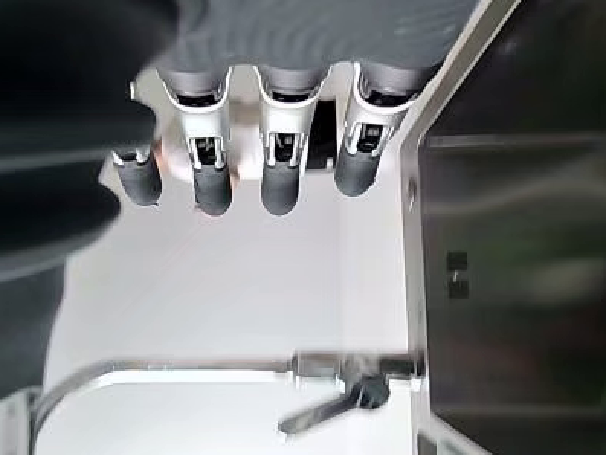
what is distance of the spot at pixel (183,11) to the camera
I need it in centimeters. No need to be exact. About 7 centimeters.
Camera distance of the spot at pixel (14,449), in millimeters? About 68 millimeters.
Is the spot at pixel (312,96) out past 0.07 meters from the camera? Yes.
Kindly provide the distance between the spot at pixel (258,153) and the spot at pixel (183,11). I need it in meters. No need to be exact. About 0.11 meters.
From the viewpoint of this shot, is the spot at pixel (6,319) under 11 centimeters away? Yes.
